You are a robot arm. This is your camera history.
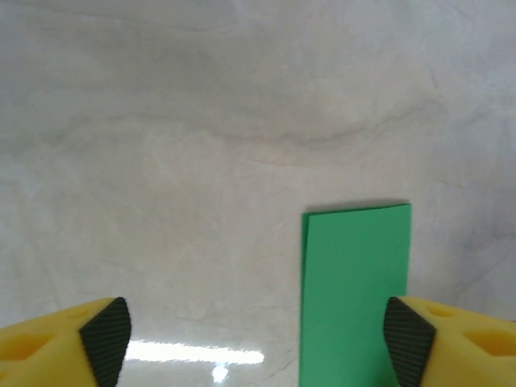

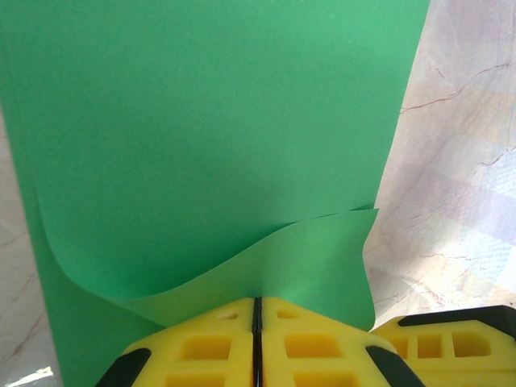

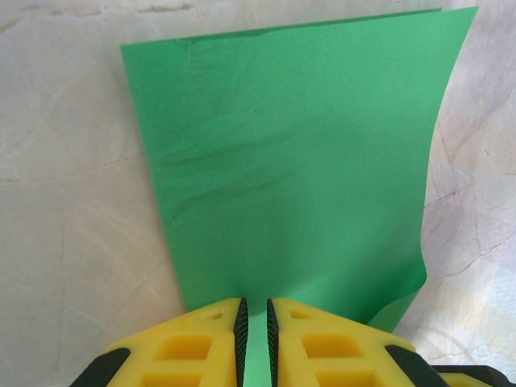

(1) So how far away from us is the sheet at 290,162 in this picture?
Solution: Roughly 8.4 cm.
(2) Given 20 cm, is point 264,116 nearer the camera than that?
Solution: Yes.
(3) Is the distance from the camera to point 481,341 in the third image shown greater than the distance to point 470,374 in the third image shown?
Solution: Yes.
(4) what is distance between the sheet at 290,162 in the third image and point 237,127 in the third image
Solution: Roughly 1.9 cm.
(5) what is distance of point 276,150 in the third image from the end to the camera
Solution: Roughly 18.9 cm.
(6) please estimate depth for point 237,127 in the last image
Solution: Roughly 7.3 cm.
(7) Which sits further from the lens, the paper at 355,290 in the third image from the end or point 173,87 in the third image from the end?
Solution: The paper at 355,290 in the third image from the end.
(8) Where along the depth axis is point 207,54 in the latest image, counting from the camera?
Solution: Roughly 6.4 cm.
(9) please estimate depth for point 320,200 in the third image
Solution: Roughly 9.4 cm.
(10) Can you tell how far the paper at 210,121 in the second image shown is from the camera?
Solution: Roughly 6.4 cm.
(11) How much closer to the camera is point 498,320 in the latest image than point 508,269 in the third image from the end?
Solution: 9.6 cm.
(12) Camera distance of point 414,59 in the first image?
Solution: Roughly 22.5 cm.
